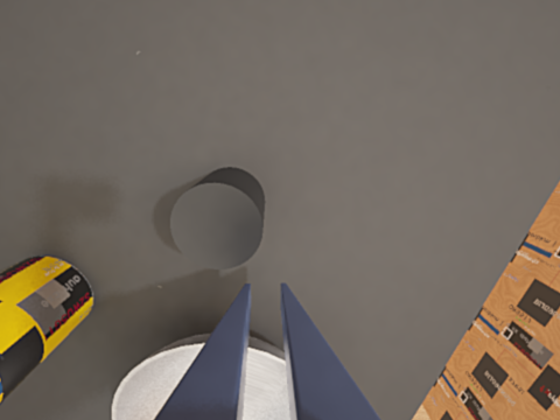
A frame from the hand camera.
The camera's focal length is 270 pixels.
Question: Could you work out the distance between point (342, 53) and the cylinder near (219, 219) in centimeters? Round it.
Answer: approximately 13 centimetres

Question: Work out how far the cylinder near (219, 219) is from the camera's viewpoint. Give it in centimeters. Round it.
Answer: approximately 14 centimetres

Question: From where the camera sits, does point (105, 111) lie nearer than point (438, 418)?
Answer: yes

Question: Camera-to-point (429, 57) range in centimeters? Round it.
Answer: approximately 18 centimetres

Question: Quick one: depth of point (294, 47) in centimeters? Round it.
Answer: approximately 17 centimetres

